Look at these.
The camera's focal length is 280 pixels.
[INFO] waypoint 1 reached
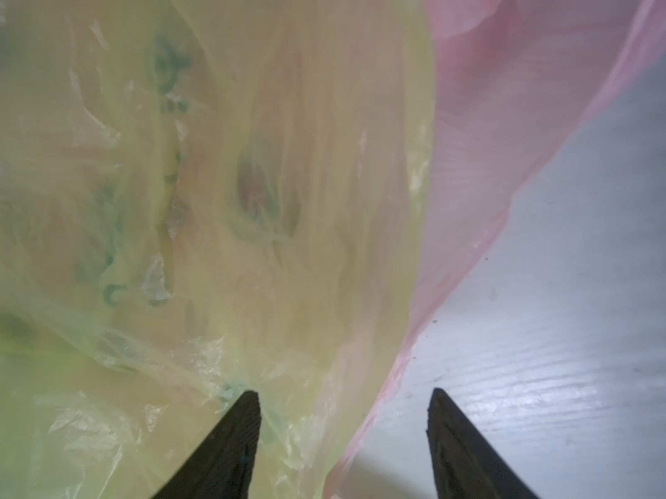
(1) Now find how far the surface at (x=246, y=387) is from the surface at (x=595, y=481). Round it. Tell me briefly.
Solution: Around 15 centimeters, point to point.
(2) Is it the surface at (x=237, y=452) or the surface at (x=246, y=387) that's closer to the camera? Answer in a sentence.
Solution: The nearer one is the surface at (x=237, y=452).
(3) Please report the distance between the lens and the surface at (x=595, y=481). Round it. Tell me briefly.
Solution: 11 centimeters, roughly.
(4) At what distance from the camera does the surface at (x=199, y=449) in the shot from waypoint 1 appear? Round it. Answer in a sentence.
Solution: I'd say 7 centimeters.
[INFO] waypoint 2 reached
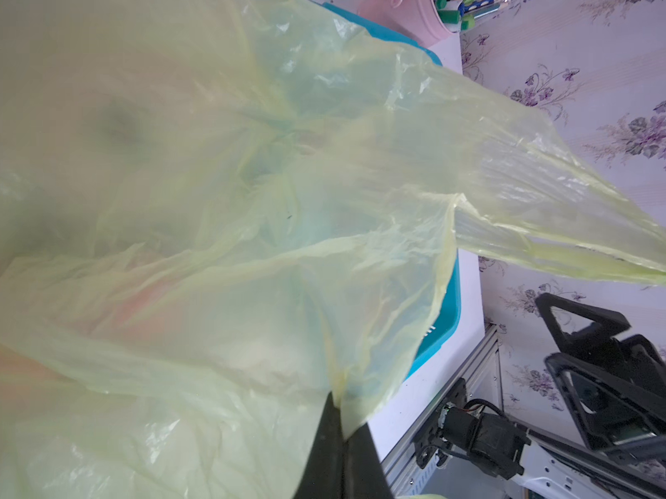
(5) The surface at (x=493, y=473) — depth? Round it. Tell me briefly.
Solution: 48 centimeters from the camera.
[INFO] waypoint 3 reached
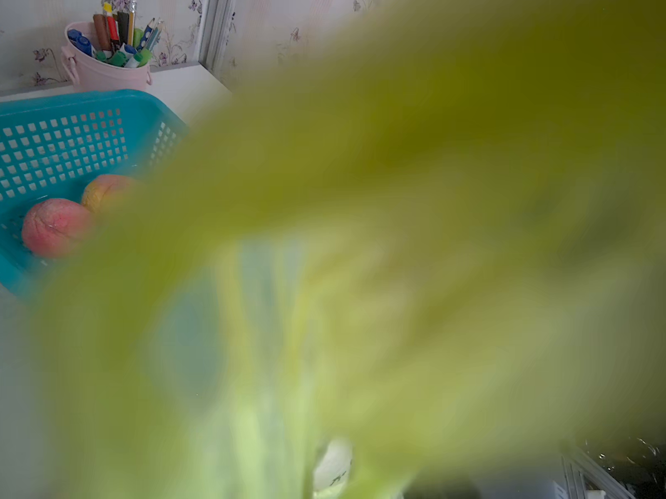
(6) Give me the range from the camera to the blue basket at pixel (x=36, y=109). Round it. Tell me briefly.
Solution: Roughly 33 centimeters.
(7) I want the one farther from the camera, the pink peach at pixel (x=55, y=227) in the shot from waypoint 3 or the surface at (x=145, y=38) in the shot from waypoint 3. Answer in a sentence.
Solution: That would be the surface at (x=145, y=38) in the shot from waypoint 3.
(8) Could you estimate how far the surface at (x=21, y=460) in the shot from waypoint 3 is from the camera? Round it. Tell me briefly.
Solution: About 27 centimeters from the camera.
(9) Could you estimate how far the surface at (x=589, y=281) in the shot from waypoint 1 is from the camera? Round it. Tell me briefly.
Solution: About 10 centimeters.
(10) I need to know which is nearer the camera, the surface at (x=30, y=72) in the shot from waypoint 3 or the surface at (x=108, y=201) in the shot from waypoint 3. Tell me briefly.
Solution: The surface at (x=108, y=201) in the shot from waypoint 3.
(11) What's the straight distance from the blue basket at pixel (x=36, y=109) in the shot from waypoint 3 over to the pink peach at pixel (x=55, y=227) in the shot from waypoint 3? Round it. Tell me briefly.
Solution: Somewhere around 13 centimeters.
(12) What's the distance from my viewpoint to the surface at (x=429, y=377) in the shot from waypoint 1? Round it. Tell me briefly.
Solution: Approximately 12 centimeters.
